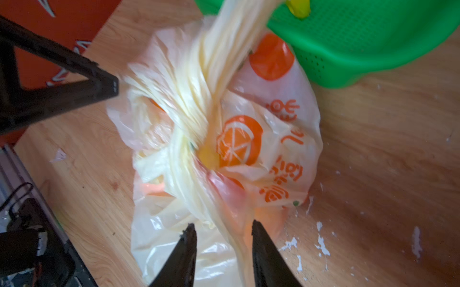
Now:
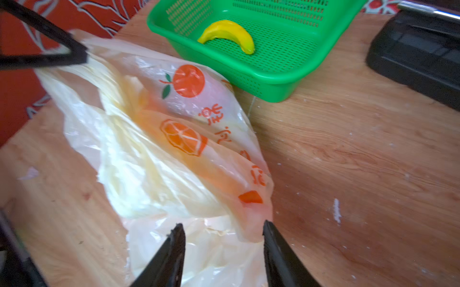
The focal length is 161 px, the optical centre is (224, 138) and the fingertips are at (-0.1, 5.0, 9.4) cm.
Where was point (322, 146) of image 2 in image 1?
[401, 154]
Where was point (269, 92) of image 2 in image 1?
[332, 75]
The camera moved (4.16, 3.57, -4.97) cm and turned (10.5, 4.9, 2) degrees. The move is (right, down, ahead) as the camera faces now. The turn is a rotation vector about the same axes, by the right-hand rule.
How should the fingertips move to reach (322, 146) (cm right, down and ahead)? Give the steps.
Same point in image 1: (401, 154)
Lens distortion: small
Without the rotation = (401, 154) rotated by (-10.5, -4.9, -2) degrees = (379, 176)
Disparity in x = 379 − 322 = 57 px
Pixels from centre = 379 − 224 = 155 px
Depth = (focal length × move right − pixels from centre × move ahead) ÷ disparity = (161 × 4.16 − 155 × (-4.97)) ÷ 57 = (669.76 − (-770.35)) ÷ 57 = 1440.11 ÷ 57 = 25.3 cm
Right of the camera = (x − centre x) × depth ÷ focal length = (322 − 224) × 25.3 ÷ 161 = 15.4 cm
Down from the camera = (y − centre y) × depth ÷ focal length = (146 − 138) × 25.3 ÷ 161 = 1.3 cm
Offset = (right, down, depth) − fingertips = (15.4, 1.3, 25.3) − (-0.1, 5.0, 9.4) = (15.5, -3.7, 15.9) cm
Between the fingers? no
